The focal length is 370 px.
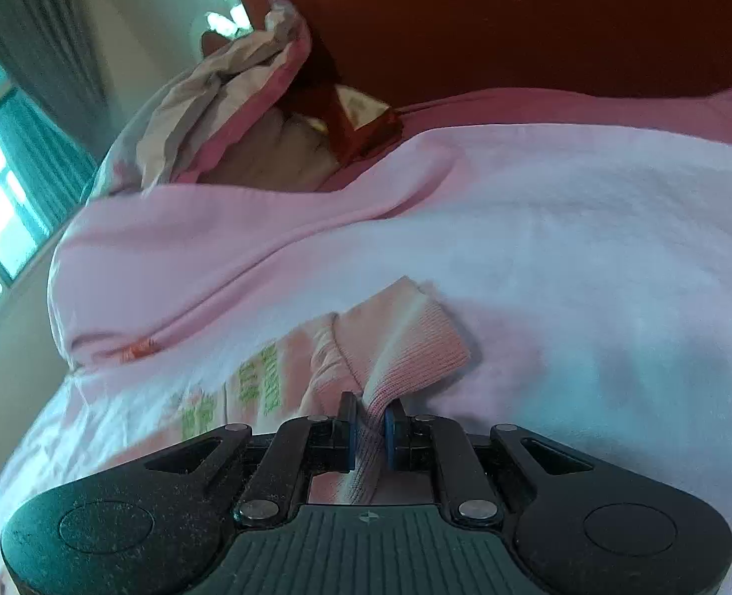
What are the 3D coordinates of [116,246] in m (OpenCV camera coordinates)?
(-0.286, -0.061, 0.356)

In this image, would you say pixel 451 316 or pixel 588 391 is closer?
pixel 588 391

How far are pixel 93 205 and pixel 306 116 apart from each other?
0.320m

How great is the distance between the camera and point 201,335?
12.43 inches

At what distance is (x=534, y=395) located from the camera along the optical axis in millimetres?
125

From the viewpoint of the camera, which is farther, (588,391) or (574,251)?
(574,251)

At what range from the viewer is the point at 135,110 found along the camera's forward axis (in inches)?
47.67

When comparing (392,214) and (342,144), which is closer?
(392,214)

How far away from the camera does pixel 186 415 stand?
0.237 m

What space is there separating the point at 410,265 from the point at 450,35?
30.6 cm

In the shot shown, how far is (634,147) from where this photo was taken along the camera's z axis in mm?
179

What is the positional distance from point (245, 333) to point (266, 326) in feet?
0.079

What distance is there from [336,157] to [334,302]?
32.6cm

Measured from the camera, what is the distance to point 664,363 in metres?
0.100

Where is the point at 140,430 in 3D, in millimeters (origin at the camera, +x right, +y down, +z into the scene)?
(-192, 110, 258)

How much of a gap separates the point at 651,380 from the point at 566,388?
3.3 cm

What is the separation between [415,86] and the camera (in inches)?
16.89

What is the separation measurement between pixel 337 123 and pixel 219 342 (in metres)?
0.358

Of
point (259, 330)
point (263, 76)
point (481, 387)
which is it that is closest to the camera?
point (481, 387)

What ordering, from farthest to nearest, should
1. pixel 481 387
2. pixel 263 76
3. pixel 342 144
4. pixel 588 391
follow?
pixel 342 144 > pixel 263 76 > pixel 481 387 > pixel 588 391

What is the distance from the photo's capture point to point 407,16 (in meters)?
0.344

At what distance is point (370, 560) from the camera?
0.146ft

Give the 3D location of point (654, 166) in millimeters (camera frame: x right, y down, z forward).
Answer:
(170, -80, 161)
